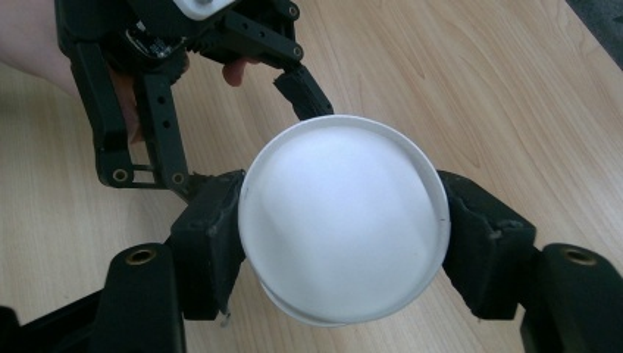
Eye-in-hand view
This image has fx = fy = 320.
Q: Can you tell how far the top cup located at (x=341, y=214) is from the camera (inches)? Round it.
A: It's roughly 3 in from the lens.
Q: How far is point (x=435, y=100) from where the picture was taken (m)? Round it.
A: 0.30 m or so.
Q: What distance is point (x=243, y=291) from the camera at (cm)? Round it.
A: It's about 24 cm away.
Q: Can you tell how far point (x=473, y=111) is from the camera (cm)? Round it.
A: Estimated at 30 cm.
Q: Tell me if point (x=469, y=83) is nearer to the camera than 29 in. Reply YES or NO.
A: YES
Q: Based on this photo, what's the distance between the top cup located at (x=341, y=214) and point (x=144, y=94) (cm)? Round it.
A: ~11 cm
